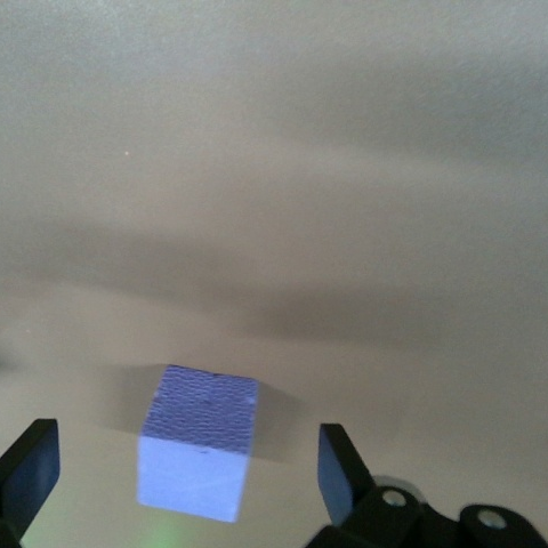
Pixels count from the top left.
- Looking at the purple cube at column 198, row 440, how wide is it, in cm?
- 5.9 cm.
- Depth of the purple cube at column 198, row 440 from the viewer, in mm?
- 233 mm.
